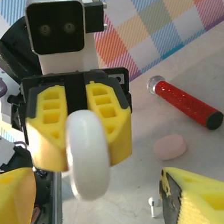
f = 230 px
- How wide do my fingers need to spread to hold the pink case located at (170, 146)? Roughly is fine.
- I'd estimate 6 cm.
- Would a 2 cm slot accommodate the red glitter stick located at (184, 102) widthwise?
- No.
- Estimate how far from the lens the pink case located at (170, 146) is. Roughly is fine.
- 41 cm, roughly.
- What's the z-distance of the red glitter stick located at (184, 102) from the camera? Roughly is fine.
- That's 46 cm.
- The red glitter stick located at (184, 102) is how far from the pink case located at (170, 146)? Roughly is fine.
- About 10 cm apart.
